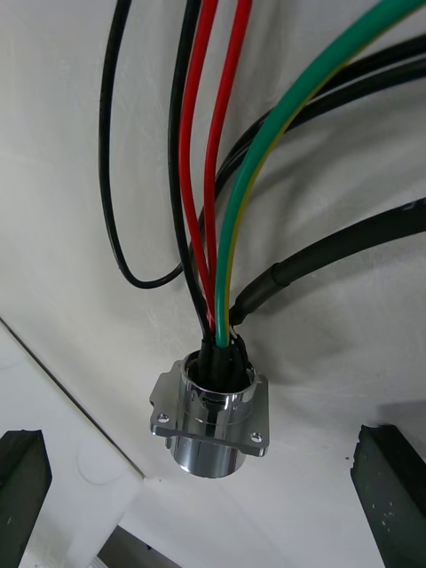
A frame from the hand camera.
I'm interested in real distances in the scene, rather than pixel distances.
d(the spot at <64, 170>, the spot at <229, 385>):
0.119 m
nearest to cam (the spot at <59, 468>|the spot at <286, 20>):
The spot at <286, 20>
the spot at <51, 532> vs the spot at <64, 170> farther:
The spot at <51, 532>
